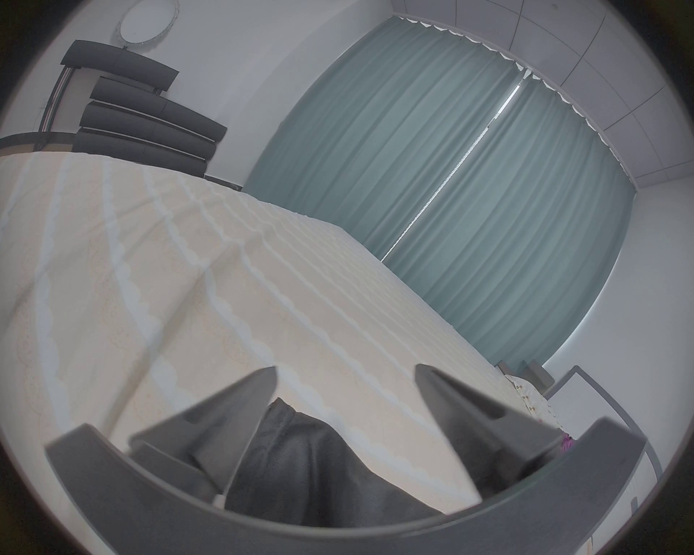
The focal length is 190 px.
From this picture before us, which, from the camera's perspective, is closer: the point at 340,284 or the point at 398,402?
the point at 398,402

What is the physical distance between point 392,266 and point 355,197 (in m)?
0.635

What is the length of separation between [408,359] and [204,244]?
36.2cm

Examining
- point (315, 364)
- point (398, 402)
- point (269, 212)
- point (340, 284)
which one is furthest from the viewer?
point (269, 212)

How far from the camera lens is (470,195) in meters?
1.132

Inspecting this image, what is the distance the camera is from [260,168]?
1.730m

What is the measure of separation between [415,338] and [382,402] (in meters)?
0.262

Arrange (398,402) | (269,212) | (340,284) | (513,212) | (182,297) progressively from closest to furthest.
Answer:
(182,297)
(398,402)
(340,284)
(269,212)
(513,212)

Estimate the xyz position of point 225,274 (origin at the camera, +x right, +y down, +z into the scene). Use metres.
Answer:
(-0.135, -0.004, 0.187)

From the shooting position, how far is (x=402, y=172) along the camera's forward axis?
4.256 feet

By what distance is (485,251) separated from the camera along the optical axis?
1157mm

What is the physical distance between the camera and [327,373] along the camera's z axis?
17.6 centimetres

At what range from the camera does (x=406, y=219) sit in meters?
1.340

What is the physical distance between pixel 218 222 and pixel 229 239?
0.157 feet

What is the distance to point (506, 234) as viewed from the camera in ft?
3.531

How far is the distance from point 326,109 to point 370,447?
2.141 metres

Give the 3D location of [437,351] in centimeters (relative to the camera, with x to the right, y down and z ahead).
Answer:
(23.7, 19.6, 44.3)

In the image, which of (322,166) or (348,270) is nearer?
(348,270)

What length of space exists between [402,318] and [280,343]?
1.235ft

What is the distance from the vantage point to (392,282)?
79.1cm

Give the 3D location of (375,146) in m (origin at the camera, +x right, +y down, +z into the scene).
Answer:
(0.234, -1.065, 1.333)

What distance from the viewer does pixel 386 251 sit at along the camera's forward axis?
1.431 meters

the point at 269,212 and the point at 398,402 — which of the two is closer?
the point at 398,402
